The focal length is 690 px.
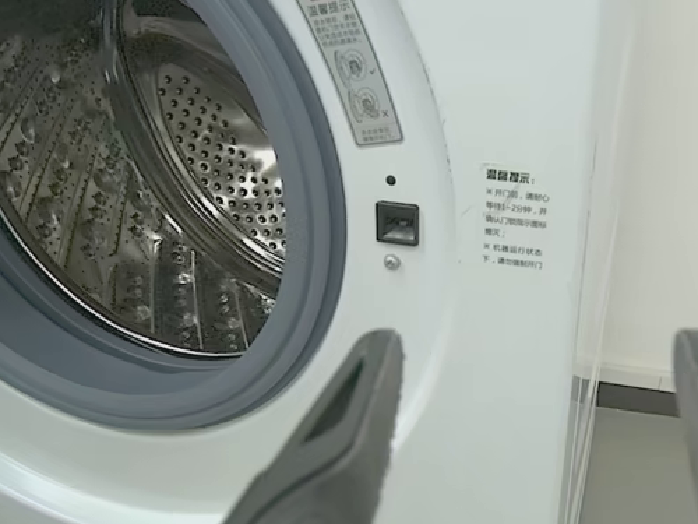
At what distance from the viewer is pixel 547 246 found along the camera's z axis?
31.8cm

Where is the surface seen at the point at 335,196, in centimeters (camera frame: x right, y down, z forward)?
(-0.6, -3.5, 38.2)

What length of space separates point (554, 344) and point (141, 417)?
299 millimetres

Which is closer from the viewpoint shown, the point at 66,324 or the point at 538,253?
the point at 538,253

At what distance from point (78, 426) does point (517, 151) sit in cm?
38.6

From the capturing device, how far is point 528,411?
35.6cm

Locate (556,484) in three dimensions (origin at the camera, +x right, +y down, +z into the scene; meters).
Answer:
(0.114, 0.125, 0.368)

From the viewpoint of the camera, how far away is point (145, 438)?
515 millimetres

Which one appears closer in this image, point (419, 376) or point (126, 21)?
point (419, 376)

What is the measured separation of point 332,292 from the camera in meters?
0.405

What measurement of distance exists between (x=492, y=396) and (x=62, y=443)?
341 millimetres

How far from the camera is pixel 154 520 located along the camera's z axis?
0.534 metres

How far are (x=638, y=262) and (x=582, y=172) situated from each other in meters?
0.675

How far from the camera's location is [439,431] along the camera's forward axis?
0.385 m

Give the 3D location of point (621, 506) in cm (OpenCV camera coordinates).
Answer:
(33.8, 31.0, 80.5)

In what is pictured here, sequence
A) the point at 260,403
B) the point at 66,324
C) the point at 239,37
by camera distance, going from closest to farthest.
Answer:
the point at 239,37, the point at 260,403, the point at 66,324

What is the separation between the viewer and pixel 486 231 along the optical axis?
328 millimetres

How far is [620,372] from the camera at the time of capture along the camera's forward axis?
96.7 cm

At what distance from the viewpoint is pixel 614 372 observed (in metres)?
0.970

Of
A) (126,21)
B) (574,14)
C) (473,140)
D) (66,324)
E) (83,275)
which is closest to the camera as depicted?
(574,14)

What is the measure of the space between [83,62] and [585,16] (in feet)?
2.123

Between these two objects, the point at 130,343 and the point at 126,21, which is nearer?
the point at 130,343

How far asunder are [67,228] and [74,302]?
176 millimetres
